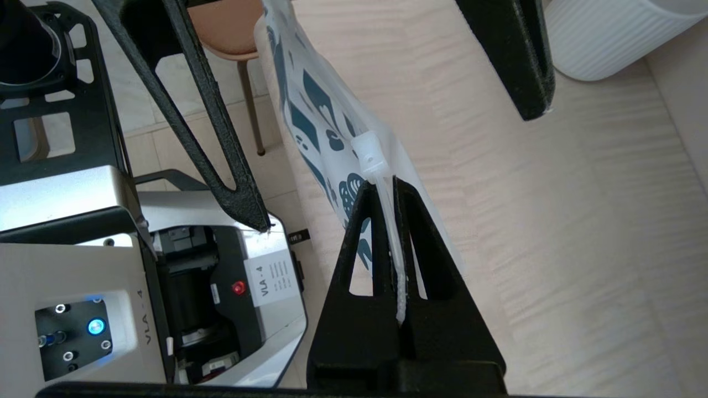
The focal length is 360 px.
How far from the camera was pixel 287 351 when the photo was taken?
0.771 metres

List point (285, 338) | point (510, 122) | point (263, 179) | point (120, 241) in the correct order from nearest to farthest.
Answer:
point (510, 122)
point (120, 241)
point (285, 338)
point (263, 179)

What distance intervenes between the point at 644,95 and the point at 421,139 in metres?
0.232

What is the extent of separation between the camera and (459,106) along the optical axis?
32.4cm

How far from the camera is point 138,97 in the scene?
120.1 centimetres

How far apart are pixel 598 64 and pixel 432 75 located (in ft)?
0.476

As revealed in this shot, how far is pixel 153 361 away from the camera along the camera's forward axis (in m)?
0.401

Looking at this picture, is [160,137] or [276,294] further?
[160,137]

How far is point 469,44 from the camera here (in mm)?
339

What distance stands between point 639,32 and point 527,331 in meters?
0.245

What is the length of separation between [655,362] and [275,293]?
2.175 feet

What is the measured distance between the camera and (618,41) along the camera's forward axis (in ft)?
0.929

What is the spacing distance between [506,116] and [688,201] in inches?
7.17

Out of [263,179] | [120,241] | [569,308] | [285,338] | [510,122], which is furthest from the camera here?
[263,179]

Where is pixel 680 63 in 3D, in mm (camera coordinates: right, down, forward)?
(302, -125, 330)

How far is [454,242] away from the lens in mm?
291

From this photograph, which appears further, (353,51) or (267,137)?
(267,137)

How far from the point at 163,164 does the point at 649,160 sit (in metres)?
1.210

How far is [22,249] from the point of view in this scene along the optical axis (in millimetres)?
245

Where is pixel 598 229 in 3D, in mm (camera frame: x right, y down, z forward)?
(208, 27, 303)

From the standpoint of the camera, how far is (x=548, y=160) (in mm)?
317

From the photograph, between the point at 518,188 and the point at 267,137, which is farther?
the point at 267,137

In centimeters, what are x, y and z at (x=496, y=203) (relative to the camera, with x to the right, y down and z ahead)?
(12.0, 0.4, 30.2)
